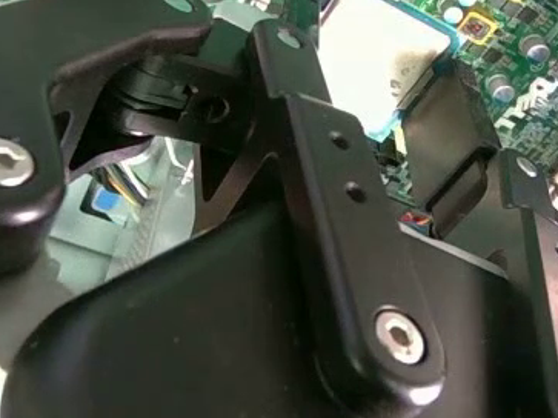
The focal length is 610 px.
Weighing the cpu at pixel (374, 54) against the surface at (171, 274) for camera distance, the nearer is the surface at (171, 274).
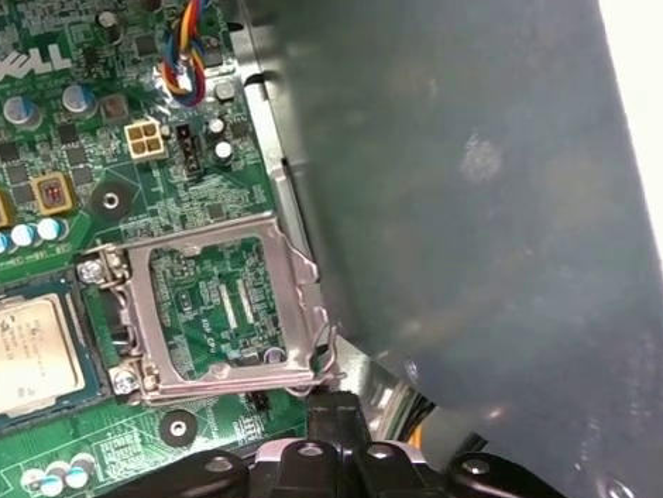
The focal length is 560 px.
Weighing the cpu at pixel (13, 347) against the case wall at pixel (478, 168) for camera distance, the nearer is the case wall.
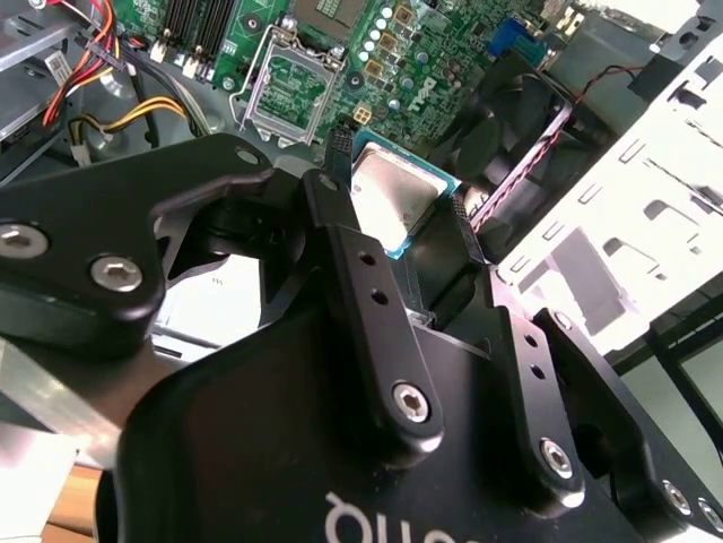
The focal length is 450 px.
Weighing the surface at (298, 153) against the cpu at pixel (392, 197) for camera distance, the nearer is the cpu at pixel (392, 197).
